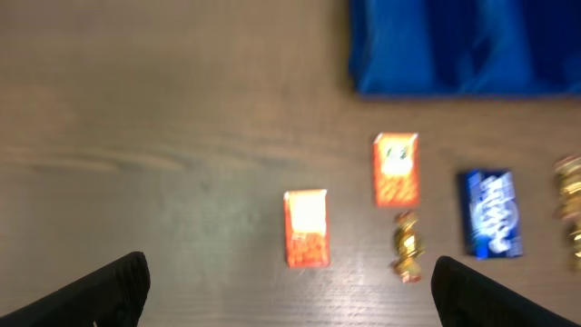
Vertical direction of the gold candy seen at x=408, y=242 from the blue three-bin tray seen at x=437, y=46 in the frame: down
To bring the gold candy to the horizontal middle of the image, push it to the left.
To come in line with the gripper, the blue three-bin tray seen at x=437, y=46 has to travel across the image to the left.
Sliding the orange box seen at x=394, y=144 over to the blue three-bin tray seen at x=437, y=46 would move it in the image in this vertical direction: up.
